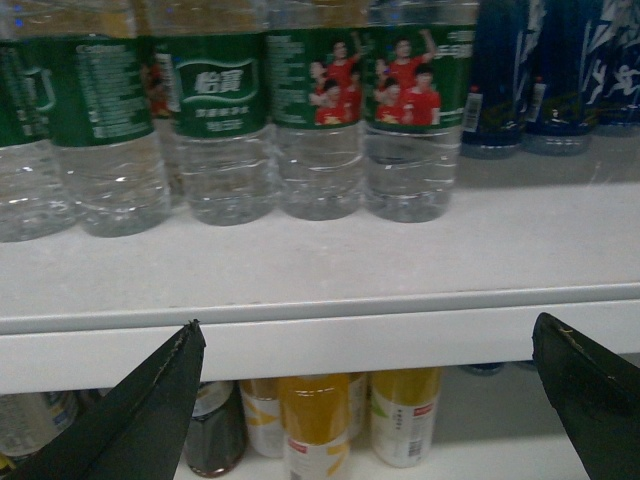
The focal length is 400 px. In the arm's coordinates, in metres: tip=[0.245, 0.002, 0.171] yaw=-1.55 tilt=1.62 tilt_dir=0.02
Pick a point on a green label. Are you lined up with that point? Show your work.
Green label: at (212, 72)
Going straight down, the gripper lands at: (360, 474)
Offset right in the image: about -0.071 m
Offset up in the image: about 0.159 m
Image right, in the arm's axes = (cos(yaw), sin(yaw)) = (cos(-1.55), sin(-1.55)) = (0.021, -1.000)
Image up, in the arm's axes = (-sin(yaw), cos(yaw)) = (1.000, 0.021)
Move = offset right * image right + offset up * image up = -0.071 * (0.021, -1.000) + 0.159 * (1.000, 0.021) = (0.158, 0.074) m
Target = tip + move = (0.245, 0.002) + (0.158, 0.074) = (0.403, 0.076) m
Distance to move = sqrt(0.158^2 + 0.074^2) = 0.174 m
Lined up (within 0.02 m)? 0.174 >= 0.02, so no
